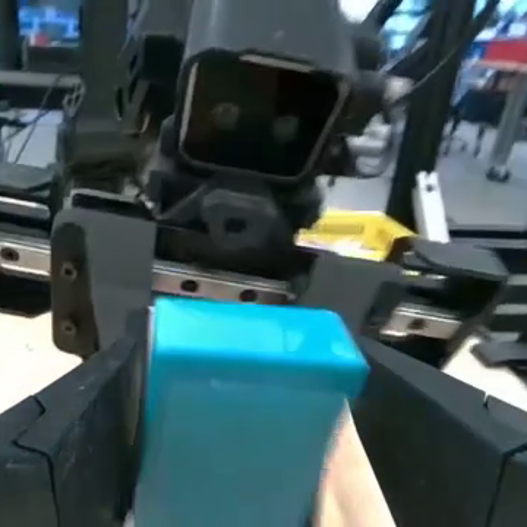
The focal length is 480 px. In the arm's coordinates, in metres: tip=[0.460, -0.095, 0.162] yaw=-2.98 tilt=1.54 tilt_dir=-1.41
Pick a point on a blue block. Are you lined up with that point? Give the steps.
Blue block: pixel (258, 366)
Going straight down, the gripper lands: below the picture
Offset right in the picture ≈ 0.000 m
Offset up in the picture ≈ -0.025 m, ignoring height (the point only appears above the landing spot because of the viewpoint)
Picture right, in the arm's axes = (cos(yaw), sin(yaw)) = (cos(-2.98), sin(-2.98)) = (-0.987, -0.161)
Picture up, in the arm's axes = (-sin(yaw), cos(yaw)) = (0.161, -0.987)
Move = offset right × picture right + offset up × picture up = 0.000 × (-0.987, -0.161) + (-0.025) × (0.161, -0.987) = (-0.004, 0.025) m
Target = tip + move = (0.460, -0.095) + (-0.004, 0.025) = (0.456, -0.070) m
Distance to move = √((-0.004)² + 0.025²) = 0.025 m
Lined up (within 0.02 m)? 0.025 ≥ 0.02, so no
